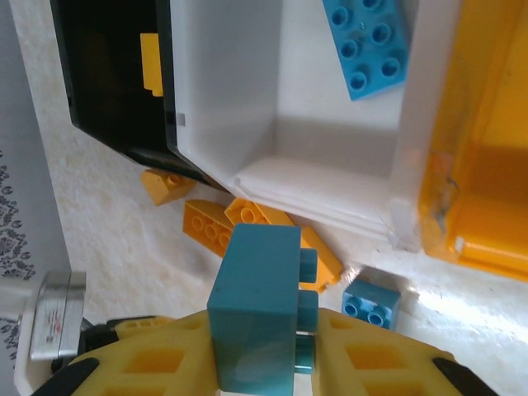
Prompt: Which way would a fan aimed from the blue brick at pixel column 371, row 303 at the light blue lego at pixel column 259, row 308 push the air, right or left as seen by the camera?
Response: left

Prompt: Would shifting the blue brick at pixel column 371, row 303 to the left, in the camera's view, reduce its clearance from the yellow brick at pixel column 166, row 187?
Response: yes

Prompt: Which side of the light blue lego at pixel column 259, row 308, left or right from the camera's view, can a gripper come in from sideways with no risk of bumping the yellow brick at pixel column 166, row 187?
Response: right

Prompt: For the light blue lego at pixel column 259, row 308 and the blue brick at pixel column 371, row 303 to be equally far from the camera by moving only the blue brick at pixel column 371, row 303, should the blue brick at pixel column 371, row 303 go toward the camera or away from the camera?
Response: toward the camera

Prompt: Would `dist(the yellow brick at pixel column 166, row 187) < dist(the light blue lego at pixel column 259, row 308)` evaluate to true, with dist measured from the camera?
Response: no

